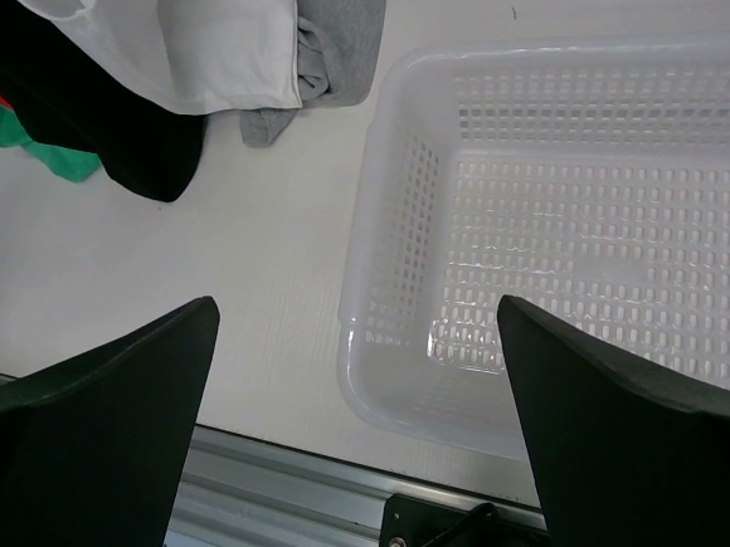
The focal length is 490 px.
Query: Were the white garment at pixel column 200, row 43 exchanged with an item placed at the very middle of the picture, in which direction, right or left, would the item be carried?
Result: left
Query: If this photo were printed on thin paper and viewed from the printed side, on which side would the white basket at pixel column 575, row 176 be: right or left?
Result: right
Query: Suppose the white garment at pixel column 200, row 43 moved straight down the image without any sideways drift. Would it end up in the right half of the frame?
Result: no
